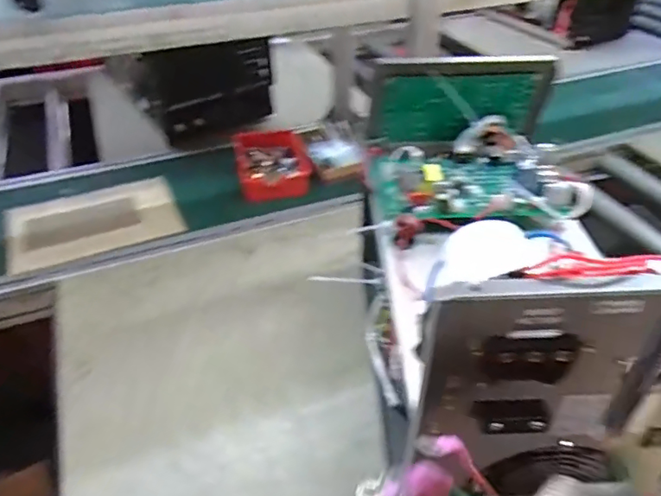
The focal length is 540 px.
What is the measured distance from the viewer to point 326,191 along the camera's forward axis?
1.105 metres

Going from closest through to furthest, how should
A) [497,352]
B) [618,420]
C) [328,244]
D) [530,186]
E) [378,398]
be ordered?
[618,420] → [497,352] → [530,186] → [378,398] → [328,244]

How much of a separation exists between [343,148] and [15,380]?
808 millimetres

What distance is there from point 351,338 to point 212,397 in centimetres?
20.8

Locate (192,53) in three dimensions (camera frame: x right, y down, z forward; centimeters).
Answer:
(-30.2, -42.5, 118.1)

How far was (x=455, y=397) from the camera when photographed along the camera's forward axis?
391 mm

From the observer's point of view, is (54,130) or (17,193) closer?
(17,193)

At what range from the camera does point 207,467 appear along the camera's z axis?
0.654 metres

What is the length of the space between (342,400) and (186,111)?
814 millimetres

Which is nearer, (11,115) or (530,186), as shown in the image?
(530,186)

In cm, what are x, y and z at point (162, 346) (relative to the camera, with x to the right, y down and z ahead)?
(-25.3, 14.8, 81.1)

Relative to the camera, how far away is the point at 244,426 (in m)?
0.700

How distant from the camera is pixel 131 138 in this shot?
1325 millimetres

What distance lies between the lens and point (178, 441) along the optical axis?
68.5 cm

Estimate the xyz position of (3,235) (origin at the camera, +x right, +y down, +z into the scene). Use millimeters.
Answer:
(-610, -23, 1007)

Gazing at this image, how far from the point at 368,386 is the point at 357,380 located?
0.065ft

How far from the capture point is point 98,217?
1.019 metres

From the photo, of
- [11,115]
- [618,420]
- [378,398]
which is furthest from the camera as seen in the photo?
[11,115]

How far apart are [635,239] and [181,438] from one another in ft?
2.869

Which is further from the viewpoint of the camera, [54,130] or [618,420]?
[54,130]

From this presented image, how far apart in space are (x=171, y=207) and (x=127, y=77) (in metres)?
0.573

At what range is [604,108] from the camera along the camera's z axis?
147.7cm

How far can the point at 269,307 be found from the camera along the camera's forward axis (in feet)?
2.806
